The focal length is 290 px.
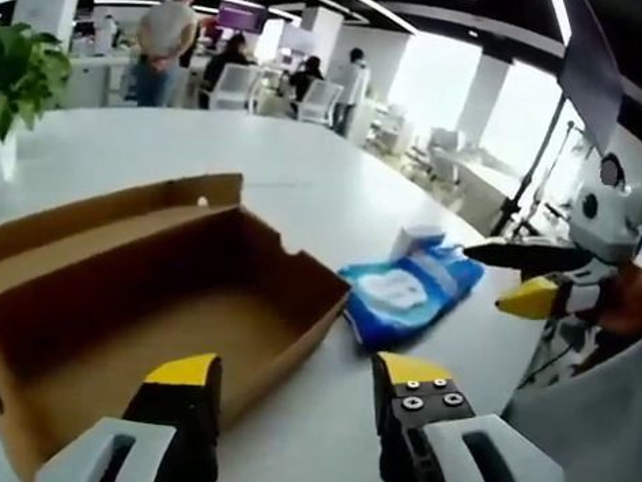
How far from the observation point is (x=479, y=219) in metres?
2.197

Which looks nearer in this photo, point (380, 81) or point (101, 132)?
point (101, 132)

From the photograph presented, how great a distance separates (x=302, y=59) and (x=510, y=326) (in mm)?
4072

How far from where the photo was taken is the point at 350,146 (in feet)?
3.527

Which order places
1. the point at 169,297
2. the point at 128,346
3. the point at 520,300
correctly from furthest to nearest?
1. the point at 169,297
2. the point at 128,346
3. the point at 520,300

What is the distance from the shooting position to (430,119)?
4778mm

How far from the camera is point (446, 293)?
387 mm

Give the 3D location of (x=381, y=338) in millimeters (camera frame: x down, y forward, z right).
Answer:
(105, 295, 66)

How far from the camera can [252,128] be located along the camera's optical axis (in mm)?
880

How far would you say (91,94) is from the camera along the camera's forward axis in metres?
1.901

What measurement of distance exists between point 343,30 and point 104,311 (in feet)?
24.558

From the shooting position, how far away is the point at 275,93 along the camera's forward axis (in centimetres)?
343.1

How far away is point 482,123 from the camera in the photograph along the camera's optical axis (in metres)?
4.166

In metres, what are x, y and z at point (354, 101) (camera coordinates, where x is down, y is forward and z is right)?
(-1.708, 3.249, 0.434)

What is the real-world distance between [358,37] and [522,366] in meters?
7.041

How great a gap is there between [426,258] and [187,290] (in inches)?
13.78

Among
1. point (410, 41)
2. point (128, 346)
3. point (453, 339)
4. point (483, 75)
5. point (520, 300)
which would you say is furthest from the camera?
point (410, 41)

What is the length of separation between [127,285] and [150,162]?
38.1cm

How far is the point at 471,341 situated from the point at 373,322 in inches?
7.80

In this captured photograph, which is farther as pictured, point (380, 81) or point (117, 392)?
point (380, 81)

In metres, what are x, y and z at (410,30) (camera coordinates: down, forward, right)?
(-4.207, 4.504, 1.902)

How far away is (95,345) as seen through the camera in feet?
0.632

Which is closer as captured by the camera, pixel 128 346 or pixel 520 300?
pixel 520 300
